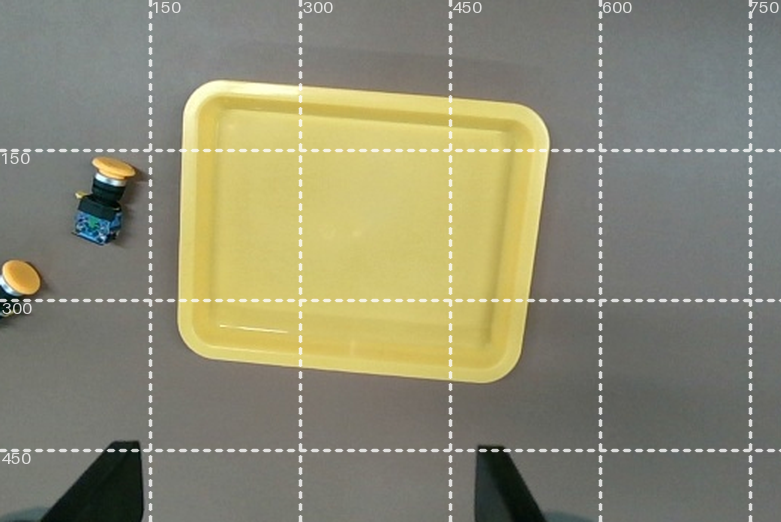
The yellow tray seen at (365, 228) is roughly 33.3 cm across.
